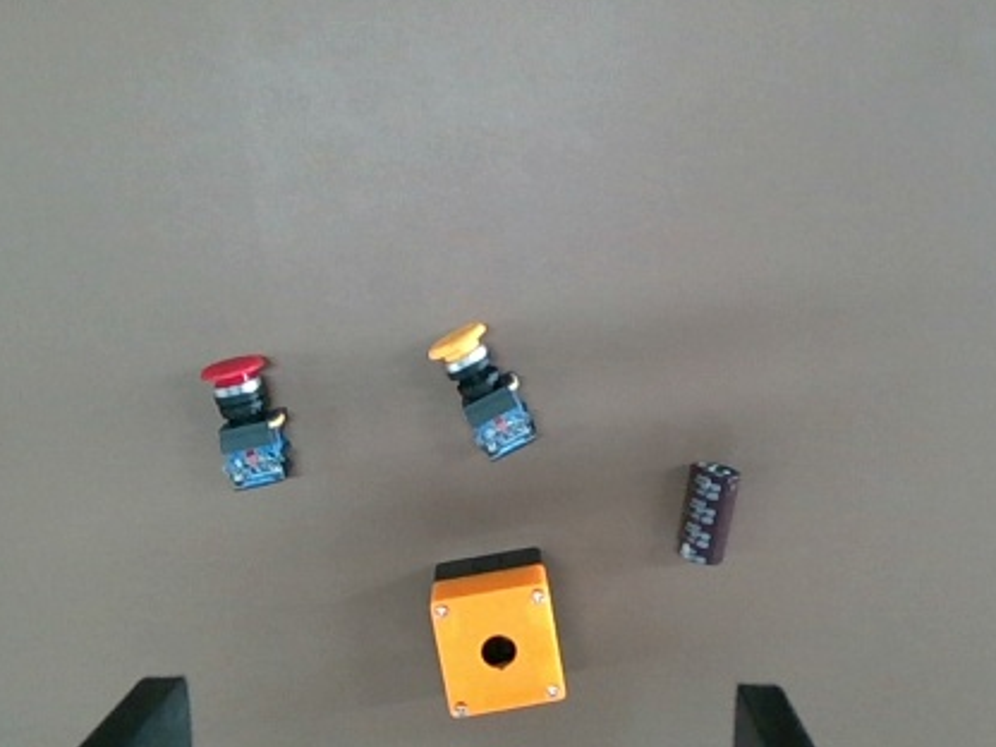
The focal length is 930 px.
Give the lateral move that would center the gripper on the red-capped button near [240, 420]. Give it in mm. Just the number. Positive means right.

-166

Tell the distance of the fingers tips to the yellow-capped button near [484, 389]. Give it in mm. Just the number.

420

From the wrist camera view, how far is the orange box near [496, 638] from the fingertips in mm? Just the number.

426

